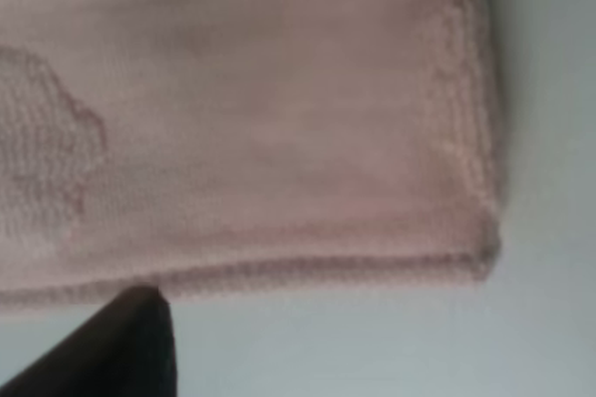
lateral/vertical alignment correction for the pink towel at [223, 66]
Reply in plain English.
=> 3.6 cm to the left and 2.5 cm up, then it's aligned.
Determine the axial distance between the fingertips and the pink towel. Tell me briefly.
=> Approx. 3.6 cm.
